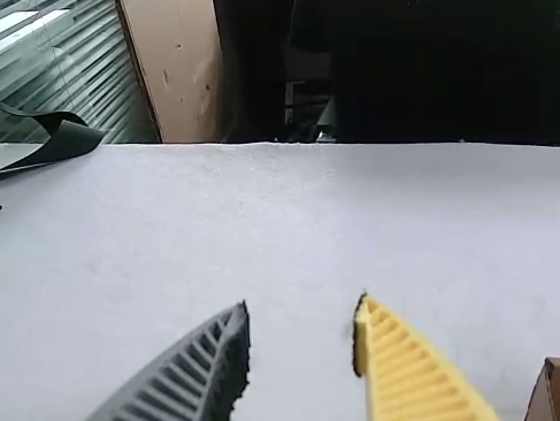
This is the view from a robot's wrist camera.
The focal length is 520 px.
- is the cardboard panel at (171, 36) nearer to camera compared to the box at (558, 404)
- No.
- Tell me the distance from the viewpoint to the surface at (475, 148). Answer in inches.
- About 17.1in.
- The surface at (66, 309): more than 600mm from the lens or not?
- No.
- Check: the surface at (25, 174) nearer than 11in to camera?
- No.
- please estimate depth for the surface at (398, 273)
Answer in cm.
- About 32.2cm.
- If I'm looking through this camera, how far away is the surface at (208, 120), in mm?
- About 1240mm.
